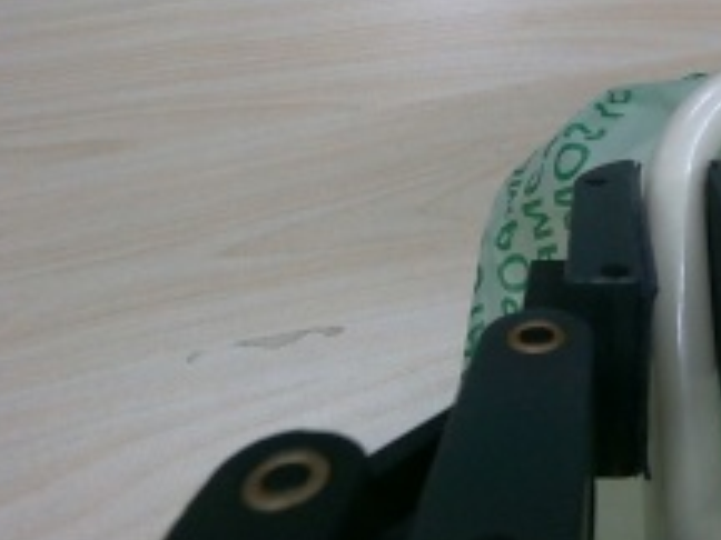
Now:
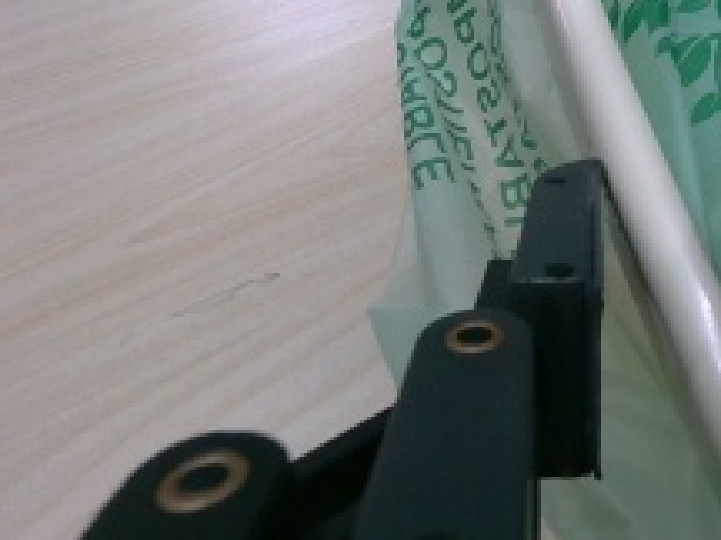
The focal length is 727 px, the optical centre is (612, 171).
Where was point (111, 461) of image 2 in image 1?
[156, 479]
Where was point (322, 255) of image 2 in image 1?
[390, 320]
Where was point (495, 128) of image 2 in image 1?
hidden
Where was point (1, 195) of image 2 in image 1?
[119, 170]
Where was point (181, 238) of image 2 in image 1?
[266, 263]
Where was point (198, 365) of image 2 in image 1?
[252, 403]
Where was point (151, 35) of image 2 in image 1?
[286, 32]
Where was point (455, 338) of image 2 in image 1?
on the gripper
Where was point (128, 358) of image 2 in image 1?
[193, 376]
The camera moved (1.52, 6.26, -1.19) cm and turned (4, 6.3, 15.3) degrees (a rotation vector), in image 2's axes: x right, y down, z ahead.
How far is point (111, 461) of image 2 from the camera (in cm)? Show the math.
In image 1: (156, 479)
Lens distortion: small
With the camera's turn undone = (156, 479) rotated by (-4, -6.3, -15.3) degrees = (135, 702)
Shift in y = 702 - 461 = 241 px
Pixels from centre = 702 - 171 = 531 px
Depth = (focal length * move down - pixels from centre * move ahead) / shift = (727 * 6.26 - 531 * (-1.19)) / 241 = (4551.02 - (-631.89)) / 241 = 5182.91 / 241 = 21.5 cm
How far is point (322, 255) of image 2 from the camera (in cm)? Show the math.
In image 1: (390, 320)
Lens distortion: small
With the camera's turn undone = (390, 320) rotated by (-4, -6.3, -15.3) degrees = (353, 448)
Shift in y = 448 - 255 = 193 px
Pixels from centre = 448 - 171 = 277 px
Depth = (focal length * move down - pixels from centre * move ahead) / shift = (727 * 6.26 - 277 * (-1.19)) / 193 = (4551.02 - (-329.63)) / 193 = 4880.65 / 193 = 25.3 cm
